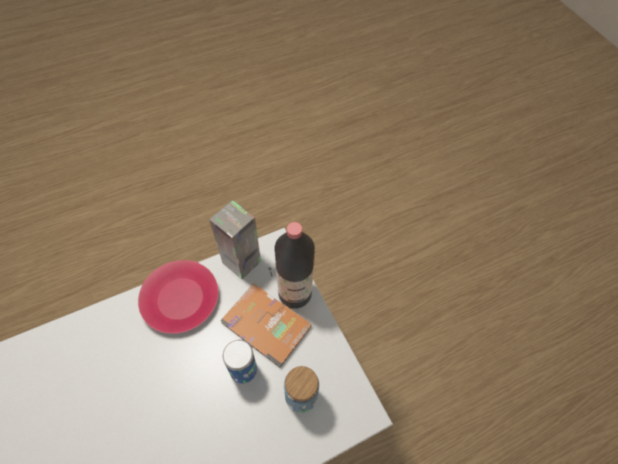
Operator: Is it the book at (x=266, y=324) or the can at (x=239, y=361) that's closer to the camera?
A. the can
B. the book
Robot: A. the can
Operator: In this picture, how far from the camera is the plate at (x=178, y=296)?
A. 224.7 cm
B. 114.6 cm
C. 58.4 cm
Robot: B. 114.6 cm
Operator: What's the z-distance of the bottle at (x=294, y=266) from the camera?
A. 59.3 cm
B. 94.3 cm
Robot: B. 94.3 cm
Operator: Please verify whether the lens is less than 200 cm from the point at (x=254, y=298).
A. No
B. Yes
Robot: B. Yes
